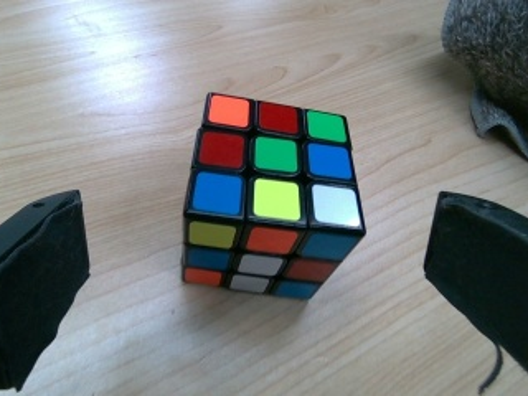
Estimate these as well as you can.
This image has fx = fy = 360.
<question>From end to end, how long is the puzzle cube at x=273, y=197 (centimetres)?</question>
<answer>approximately 7.5 centimetres</answer>
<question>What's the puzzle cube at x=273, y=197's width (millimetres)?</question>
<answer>approximately 49 millimetres</answer>
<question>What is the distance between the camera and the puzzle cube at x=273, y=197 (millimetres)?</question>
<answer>approximately 103 millimetres</answer>
